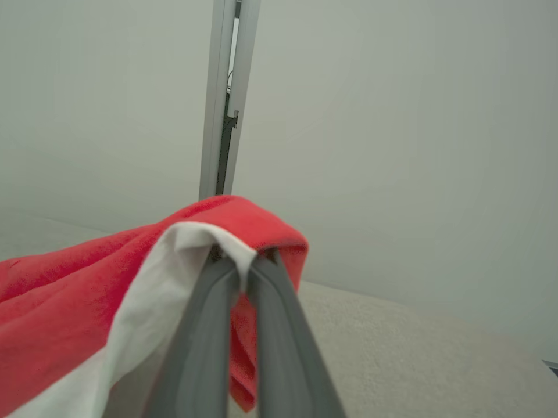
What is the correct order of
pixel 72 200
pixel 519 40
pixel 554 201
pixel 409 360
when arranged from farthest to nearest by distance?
pixel 72 200
pixel 554 201
pixel 519 40
pixel 409 360

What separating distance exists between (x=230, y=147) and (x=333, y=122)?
0.667 feet

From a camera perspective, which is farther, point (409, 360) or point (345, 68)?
point (345, 68)

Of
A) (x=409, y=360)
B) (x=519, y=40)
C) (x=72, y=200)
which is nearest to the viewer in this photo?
(x=409, y=360)

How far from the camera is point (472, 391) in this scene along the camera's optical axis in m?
0.32

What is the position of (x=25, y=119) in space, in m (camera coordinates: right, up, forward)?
(-0.570, 0.202, 0.571)

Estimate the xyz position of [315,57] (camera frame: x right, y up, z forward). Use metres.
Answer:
(0.063, 0.264, 0.501)

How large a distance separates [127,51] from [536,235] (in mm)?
840

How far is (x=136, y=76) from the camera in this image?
20.58 inches

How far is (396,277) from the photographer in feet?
2.06

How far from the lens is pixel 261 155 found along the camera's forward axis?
57.2 centimetres

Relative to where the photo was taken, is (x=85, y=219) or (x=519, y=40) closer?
(x=519, y=40)

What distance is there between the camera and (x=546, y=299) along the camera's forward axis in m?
0.60

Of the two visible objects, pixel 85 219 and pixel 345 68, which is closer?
pixel 345 68

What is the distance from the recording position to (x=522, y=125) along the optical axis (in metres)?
0.50

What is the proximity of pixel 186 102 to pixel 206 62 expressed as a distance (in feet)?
0.27

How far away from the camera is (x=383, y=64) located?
49.4 cm

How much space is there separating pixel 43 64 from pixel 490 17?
2.664ft

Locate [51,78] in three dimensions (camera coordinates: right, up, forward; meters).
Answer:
(-0.472, 0.273, 0.533)

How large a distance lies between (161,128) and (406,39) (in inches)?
18.24

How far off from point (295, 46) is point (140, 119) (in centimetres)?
33.0

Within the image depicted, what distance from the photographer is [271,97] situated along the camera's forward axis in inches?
20.90

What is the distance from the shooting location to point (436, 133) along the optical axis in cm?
52.4
